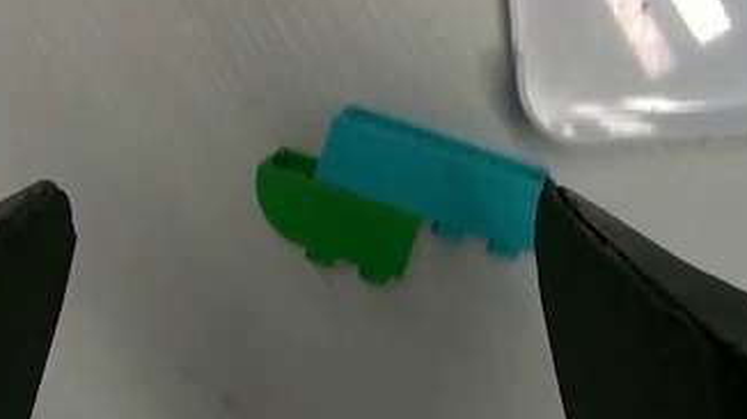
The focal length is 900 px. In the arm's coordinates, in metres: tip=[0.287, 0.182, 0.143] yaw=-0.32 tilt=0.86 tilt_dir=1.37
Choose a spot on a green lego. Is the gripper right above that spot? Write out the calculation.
Green lego: pixel (337, 214)
Going straight down, the gripper lands at: (364, 155)
Offset right in the image ~ -0.007 m
Offset up in the image ~ -0.016 m
Image right, in the arm's axes = (cos(yaw), sin(yaw)) = (cos(-0.32), sin(-0.32)) = (0.949, -0.315)
Image up, in the arm's axes = (-sin(yaw), cos(yaw)) = (0.315, 0.949)
Move = offset right * image right + offset up * image up = -0.007 * (0.949, -0.315) + (-0.016) * (0.315, 0.949) = (-0.012, -0.013) m
New position = tip + move = (0.287, 0.182) + (-0.012, -0.013) = (0.275, 0.169) m
Length of the move = sqrt((-0.012)**2 + (-0.013)**2) = 0.018 m
Lined up (within 0.02 m)? 0.018 < 0.02, so yes
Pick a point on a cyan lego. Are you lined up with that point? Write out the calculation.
Cyan lego: pixel (436, 177)
Going straight down, the gripper lands at: (364, 155)
Offset right in the image ~ 0.020 m
Offset up in the image ~ -0.005 m
Image right, in the arm's axes = (cos(yaw), sin(yaw)) = (cos(-0.32), sin(-0.32)) = (0.949, -0.315)
Image up, in the arm's axes = (-sin(yaw), cos(yaw)) = (0.315, 0.949)
Move = offset right * image right + offset up * image up = 0.020 * (0.949, -0.315) + (-0.005) * (0.315, 0.949) = (0.017, -0.011) m
New position = tip + move = (0.287, 0.182) + (0.017, -0.011) = (0.304, 0.171) m
Length of the move = sqrt(0.017**2 + (-0.011)**2) = 0.02025 m
Lined up (within 0.02 m)? 0.02025 >= 0.02, so no
